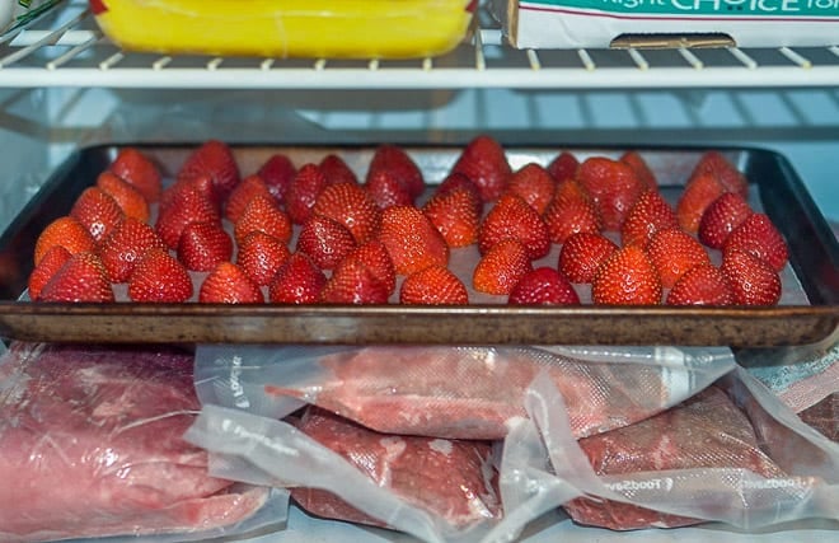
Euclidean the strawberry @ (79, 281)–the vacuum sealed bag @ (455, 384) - 19.7 cm.
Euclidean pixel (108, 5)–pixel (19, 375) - 19.7 cm.
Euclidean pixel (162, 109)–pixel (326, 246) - 23.9 cm.
